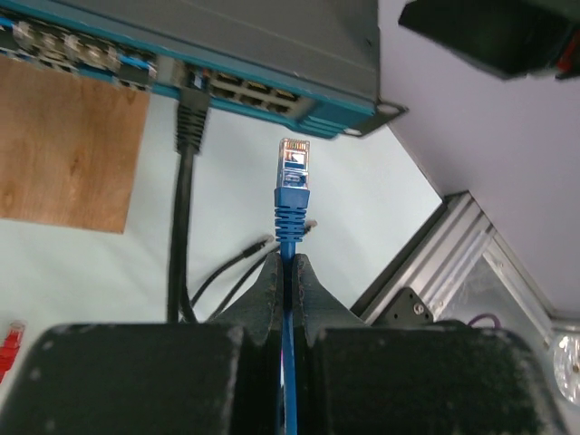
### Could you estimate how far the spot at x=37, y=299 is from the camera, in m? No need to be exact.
0.35 metres

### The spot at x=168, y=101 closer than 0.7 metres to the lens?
yes

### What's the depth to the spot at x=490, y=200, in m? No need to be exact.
0.59 metres

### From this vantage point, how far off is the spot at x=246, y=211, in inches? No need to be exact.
18 inches

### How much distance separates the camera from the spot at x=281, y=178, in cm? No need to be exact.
15 centimetres

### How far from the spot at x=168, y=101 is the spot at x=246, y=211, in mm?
166 millimetres

